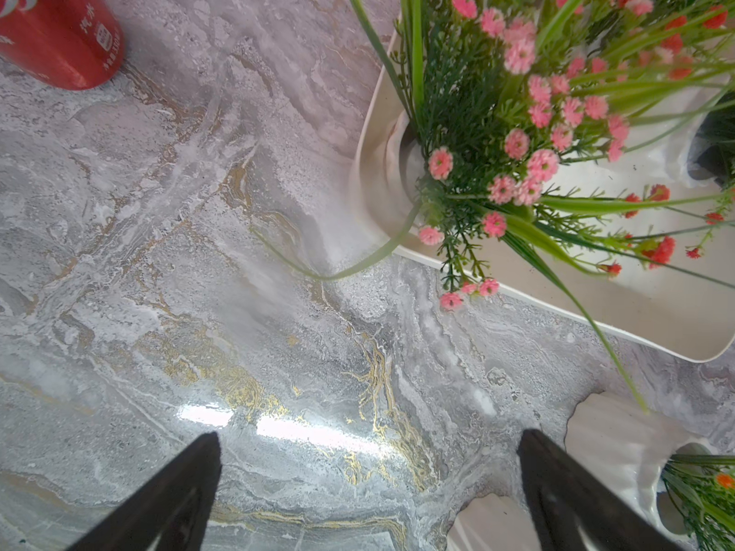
If the robot picked up the pink plant located at [440, 163], which horizontal direction would it need to carry it to reach the red can located at [60, 39]?
left
As seen in this image, should the gripper go up or down to move toward the red can located at [60, 39]?
up
In the image, to move the red can located at [60, 39] to the pink plant located at [440, 163], is the direction down or up?
down
Would the fingertips end up short of the pink plant located at [440, 163] if the gripper moved forward exactly 4 inches? Write 1 for yes and 0 for no.
0
